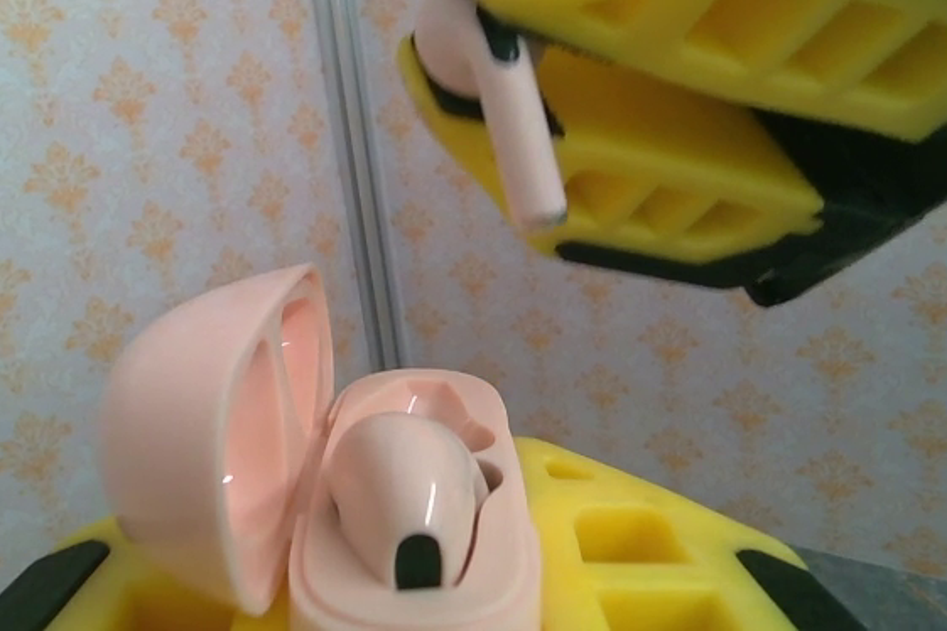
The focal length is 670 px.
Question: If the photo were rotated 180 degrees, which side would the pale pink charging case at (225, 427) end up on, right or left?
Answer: right

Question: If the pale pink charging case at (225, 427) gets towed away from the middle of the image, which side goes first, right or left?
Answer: left

